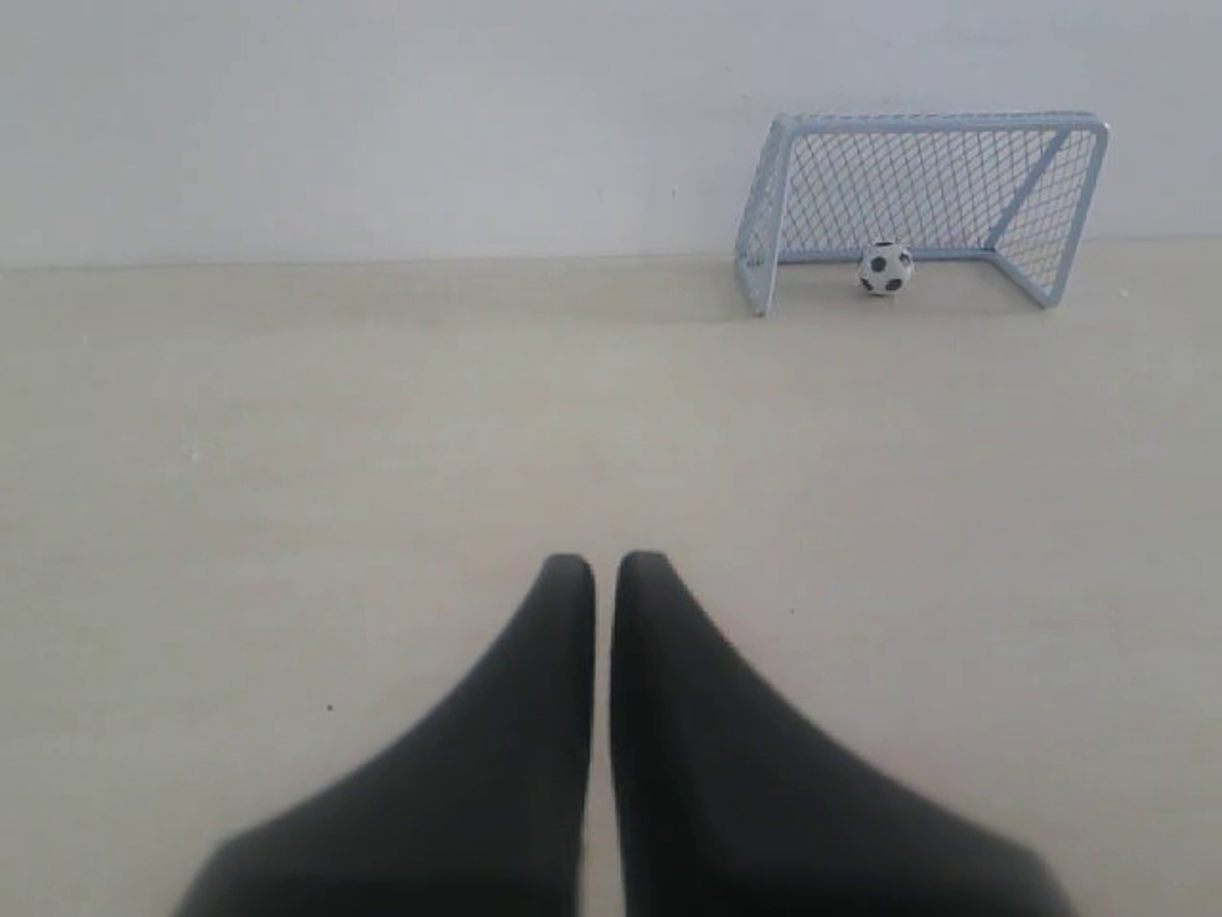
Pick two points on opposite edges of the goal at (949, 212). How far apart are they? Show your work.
True size ~ 22.7 cm
Endpoints: (741, 216), (1088, 211)
Size in the image = sqrt((1088 - 741)**2 + (216 - 211)**2) = 347 px
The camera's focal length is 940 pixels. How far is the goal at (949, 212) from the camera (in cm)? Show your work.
Distance from the camera = focal length * true size / size in the image = 940 * 22.7 / 347 = 61.5 cm
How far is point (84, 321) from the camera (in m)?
0.61
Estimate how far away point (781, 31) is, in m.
0.63
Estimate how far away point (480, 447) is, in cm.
49.4
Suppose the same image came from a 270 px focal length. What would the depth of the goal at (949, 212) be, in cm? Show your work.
Distance from the camera = focal length * true size / size in the image = 270 * 22.7 / 347 = 17.7 cm
